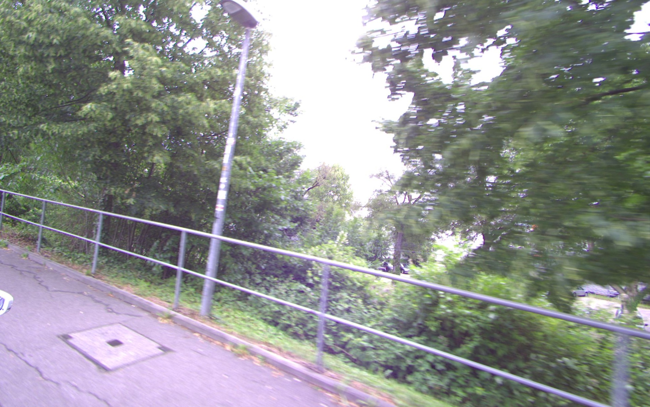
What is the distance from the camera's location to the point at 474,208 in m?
2.94

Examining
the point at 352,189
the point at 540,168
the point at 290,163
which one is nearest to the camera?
the point at 540,168

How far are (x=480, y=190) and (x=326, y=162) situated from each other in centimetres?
4113

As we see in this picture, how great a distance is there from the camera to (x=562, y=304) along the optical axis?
2.88 m

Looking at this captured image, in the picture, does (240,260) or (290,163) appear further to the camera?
(290,163)

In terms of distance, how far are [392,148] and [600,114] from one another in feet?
8.84

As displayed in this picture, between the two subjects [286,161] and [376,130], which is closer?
[376,130]

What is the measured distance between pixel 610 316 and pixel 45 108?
35.6 ft

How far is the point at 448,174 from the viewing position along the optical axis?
3.40m

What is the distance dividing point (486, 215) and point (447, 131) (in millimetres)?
903

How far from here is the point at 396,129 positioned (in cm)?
366

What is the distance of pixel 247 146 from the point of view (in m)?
7.34

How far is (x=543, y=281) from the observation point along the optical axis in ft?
9.91

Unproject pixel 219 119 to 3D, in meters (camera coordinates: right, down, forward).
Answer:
(-2.13, -1.77, 6.63)

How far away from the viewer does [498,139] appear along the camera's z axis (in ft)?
8.05

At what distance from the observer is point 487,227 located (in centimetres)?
295

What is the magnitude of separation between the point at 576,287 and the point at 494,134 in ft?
3.81

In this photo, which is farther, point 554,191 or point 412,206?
point 412,206

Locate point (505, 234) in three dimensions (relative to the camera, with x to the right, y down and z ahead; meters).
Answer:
(1.63, 0.19, 3.03)

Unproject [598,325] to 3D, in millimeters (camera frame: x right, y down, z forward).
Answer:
(5289, 2119, 6510)

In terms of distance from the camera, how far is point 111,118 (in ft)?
14.4

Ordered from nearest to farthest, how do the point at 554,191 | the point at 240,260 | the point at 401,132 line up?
the point at 554,191, the point at 401,132, the point at 240,260

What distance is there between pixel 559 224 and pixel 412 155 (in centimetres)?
194
